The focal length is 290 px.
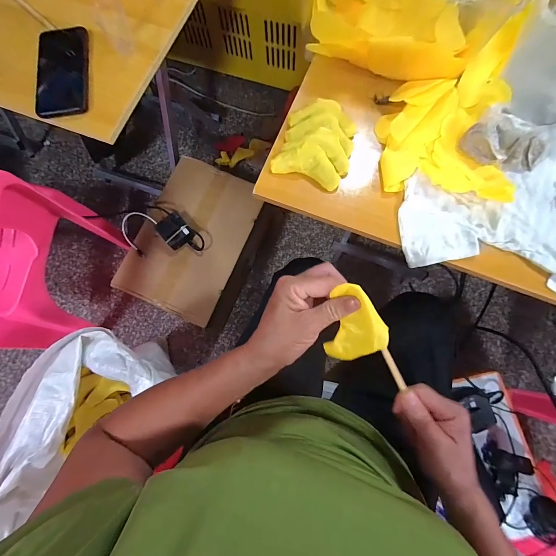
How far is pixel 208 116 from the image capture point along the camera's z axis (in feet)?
3.389

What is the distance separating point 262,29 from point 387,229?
88.8 centimetres

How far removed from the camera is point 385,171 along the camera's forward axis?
0.455m

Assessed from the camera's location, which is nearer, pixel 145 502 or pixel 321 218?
pixel 145 502

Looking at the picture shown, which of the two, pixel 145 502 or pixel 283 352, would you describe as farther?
pixel 283 352

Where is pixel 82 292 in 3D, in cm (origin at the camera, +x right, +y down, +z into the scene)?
(-63.7, 4.7, 93.6)

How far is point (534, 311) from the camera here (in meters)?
0.868

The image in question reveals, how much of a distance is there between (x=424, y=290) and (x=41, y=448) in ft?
3.212

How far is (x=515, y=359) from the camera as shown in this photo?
2.784ft

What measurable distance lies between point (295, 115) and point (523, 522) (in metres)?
0.917

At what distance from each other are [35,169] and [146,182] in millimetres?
425

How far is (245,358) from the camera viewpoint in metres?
0.277

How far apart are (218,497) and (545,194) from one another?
22.98 inches

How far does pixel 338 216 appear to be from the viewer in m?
0.449

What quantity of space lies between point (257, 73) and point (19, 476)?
4.115ft

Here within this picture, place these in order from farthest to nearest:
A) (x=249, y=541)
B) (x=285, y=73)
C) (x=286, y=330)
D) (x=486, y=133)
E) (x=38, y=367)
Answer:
(x=285, y=73) → (x=38, y=367) → (x=486, y=133) → (x=286, y=330) → (x=249, y=541)

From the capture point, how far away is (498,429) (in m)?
0.625

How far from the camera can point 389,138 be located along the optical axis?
45.6 cm

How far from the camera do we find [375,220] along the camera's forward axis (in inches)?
17.50

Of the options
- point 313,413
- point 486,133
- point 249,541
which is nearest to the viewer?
point 249,541

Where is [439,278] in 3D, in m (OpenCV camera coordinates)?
(0.508, 0.001, 0.906)

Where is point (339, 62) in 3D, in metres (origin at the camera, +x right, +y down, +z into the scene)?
(0.107, -0.377, 0.503)
